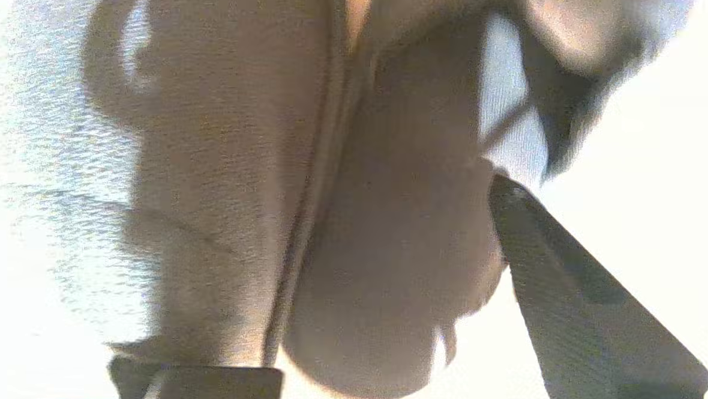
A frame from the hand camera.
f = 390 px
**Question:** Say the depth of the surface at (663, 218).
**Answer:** 16.9 cm.

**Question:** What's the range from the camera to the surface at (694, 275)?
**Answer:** 17.7 cm.

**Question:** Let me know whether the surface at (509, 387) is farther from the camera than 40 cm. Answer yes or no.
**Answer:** No.

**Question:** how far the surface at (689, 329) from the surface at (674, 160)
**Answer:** 8.6 cm.

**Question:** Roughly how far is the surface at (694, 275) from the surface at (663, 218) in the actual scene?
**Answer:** 3.5 cm.

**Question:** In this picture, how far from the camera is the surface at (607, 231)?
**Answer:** 16.9 cm.

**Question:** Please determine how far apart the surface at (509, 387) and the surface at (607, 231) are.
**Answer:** 8.4 cm.

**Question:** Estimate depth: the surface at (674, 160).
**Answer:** 16.3 cm.

